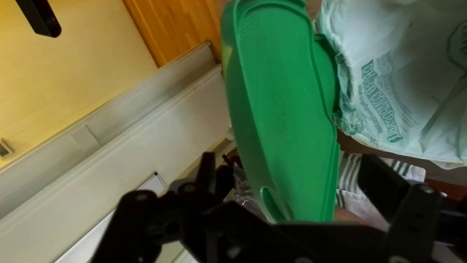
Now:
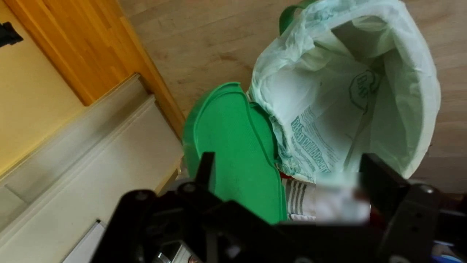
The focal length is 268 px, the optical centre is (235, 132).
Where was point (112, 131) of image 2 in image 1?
[178, 93]
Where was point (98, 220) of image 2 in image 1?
[156, 173]
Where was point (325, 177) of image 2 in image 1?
[394, 143]
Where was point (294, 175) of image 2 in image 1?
[354, 135]
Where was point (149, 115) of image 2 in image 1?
[213, 83]
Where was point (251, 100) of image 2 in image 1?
[317, 31]
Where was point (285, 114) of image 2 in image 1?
[356, 53]
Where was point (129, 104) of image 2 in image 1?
[197, 70]
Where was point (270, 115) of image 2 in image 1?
[337, 53]
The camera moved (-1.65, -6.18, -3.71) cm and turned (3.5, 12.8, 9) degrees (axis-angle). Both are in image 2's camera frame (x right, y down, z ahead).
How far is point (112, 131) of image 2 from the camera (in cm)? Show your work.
Same point in image 1: (178, 93)
Lens distortion: small
With the camera's turn undone = (178, 93) rotated by (-3.5, -12.8, -9) degrees = (107, 122)
Disparity in y = 122 - 131 = -9 px, too small to triangulate
Depth ~ 195.9 cm
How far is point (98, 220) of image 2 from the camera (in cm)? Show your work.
Same point in image 1: (156, 173)
Lens distortion: small
With the camera's turn undone = (156, 173) rotated by (-3.5, -12.8, -9) degrees = (94, 213)
Disparity in y = 213 - 220 = -7 px, too small to triangulate
Depth ~ 181.4 cm
